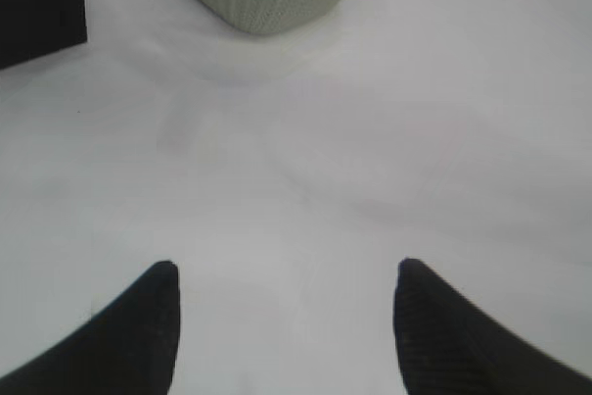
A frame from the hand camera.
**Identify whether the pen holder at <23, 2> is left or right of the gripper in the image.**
left

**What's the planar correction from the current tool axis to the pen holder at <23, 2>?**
left 14.7 cm; up 6.1 cm

